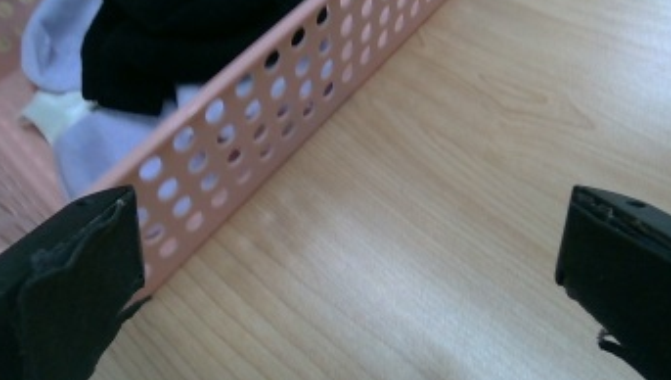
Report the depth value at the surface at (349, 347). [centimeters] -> 18 cm
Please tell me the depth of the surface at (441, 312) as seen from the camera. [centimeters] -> 18 cm
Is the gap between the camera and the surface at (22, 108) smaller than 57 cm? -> yes
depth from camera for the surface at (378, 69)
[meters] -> 0.24 m
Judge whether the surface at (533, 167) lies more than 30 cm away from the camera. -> no
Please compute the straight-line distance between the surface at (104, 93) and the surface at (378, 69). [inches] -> 6 in
